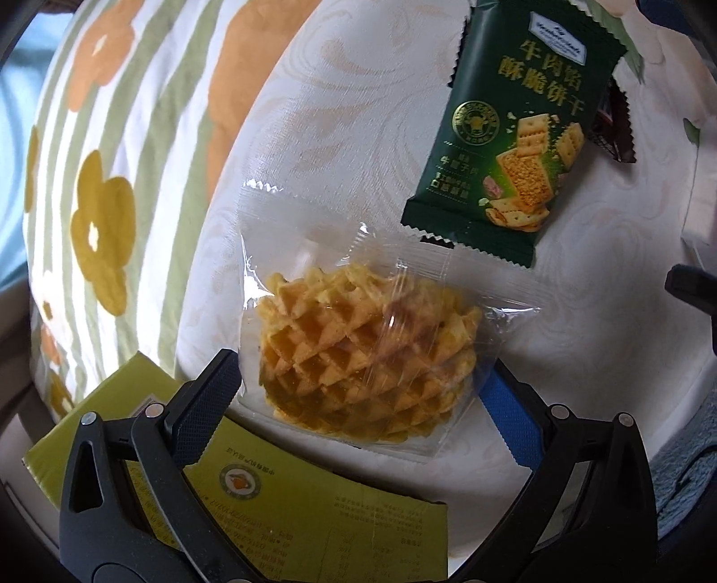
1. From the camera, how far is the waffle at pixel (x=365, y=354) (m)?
around 0.087 m
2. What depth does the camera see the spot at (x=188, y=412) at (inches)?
around 2.5 in
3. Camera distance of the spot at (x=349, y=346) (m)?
around 0.089 m
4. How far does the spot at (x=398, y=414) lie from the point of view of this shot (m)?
around 0.093 m
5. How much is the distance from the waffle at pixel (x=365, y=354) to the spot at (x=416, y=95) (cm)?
around 9.3 cm
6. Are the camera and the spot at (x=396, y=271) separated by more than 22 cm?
no
